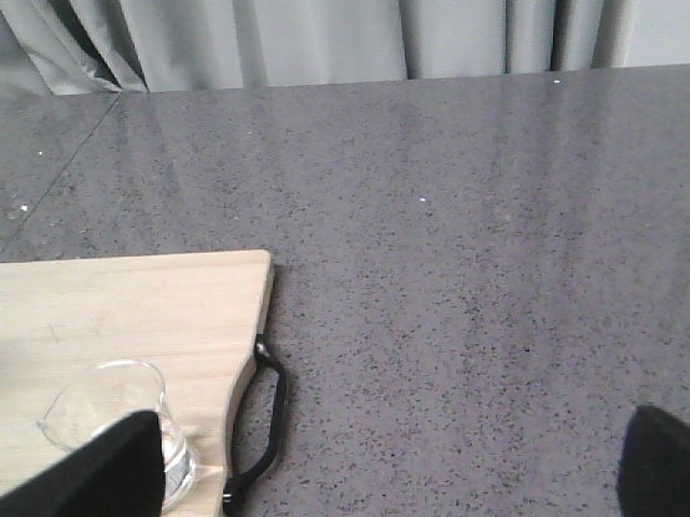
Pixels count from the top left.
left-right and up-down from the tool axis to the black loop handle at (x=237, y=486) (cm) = left by 8, down by 12
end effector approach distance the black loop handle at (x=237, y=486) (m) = 0.15
